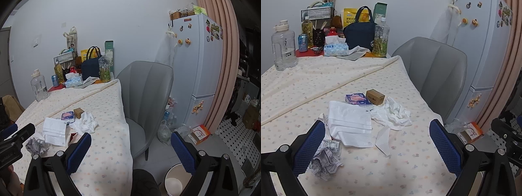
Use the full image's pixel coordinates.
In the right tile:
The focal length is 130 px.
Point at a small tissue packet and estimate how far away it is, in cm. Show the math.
Location: (357, 99)
Opposite edges: (345, 99), (367, 99)
Apparent size = 367 - 345 = 22 px
Real size ≈ 6.3 cm
Distance = focal length · real size / apparent size = 130 · 6.3 / 22 = 37.2 cm
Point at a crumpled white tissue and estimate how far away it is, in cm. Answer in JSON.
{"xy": [395, 114], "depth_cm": 31.9}
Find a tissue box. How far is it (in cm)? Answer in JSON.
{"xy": [335, 48], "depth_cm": 66.4}
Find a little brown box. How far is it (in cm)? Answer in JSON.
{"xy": [375, 97], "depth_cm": 35.8}
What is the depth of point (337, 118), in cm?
24.6
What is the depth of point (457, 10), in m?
0.915
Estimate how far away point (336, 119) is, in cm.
24.2
